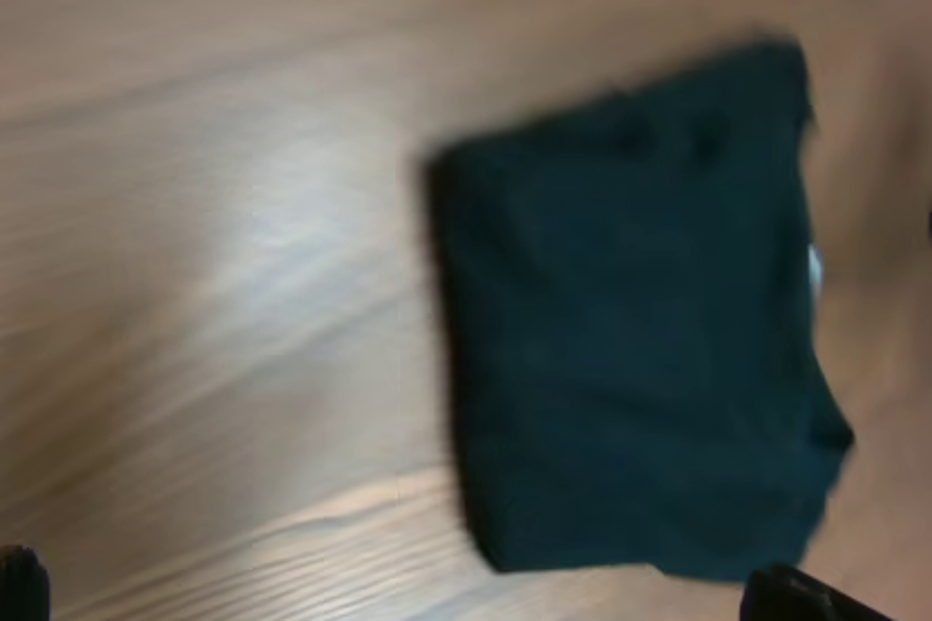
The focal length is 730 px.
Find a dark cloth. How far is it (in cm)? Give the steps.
Position in the image: (651, 432)
Edges: (609, 96), (669, 573)
Span in the image = sqrt((669 - 609)^2 + (573 - 96)^2) = 481 px
Actual span ≈ 25.8 cm
Depth = focal length * actual span / span in the image = 730 * 25.8 / 481 = 39.2 cm
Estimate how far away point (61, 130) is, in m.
0.32
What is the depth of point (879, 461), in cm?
43.1
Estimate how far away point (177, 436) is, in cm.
33.4
